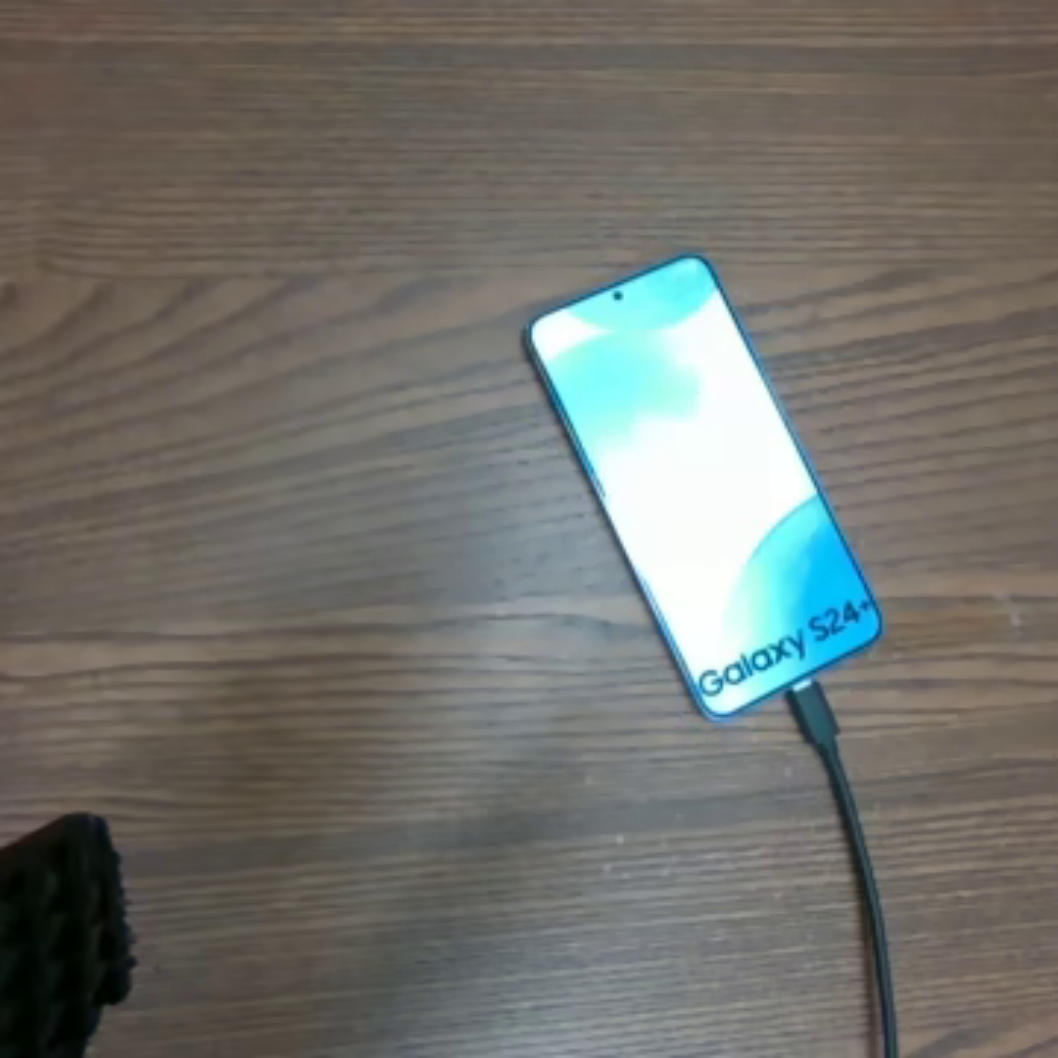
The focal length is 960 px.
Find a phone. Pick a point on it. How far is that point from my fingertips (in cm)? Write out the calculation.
Where the fingertips would meet: pixel (574, 869), depth ≈ 9.5 cm
Phone: pixel (706, 483), depth ≈ 34.2 cm
Forward = object depth - fingertip depth = 34.2 - 9.5 = 24.7 cm
Right of the fingertips ≈ 4.5 cm
Down from the fingertips ≈ -5.1 cm
Total distance = √(forward² + right² + down²) = √(24.7² + 4.5² + (-5.1)²) = 25.6 cm
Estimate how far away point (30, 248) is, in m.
0.329
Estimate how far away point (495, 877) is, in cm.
32.4
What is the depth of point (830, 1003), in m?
0.334
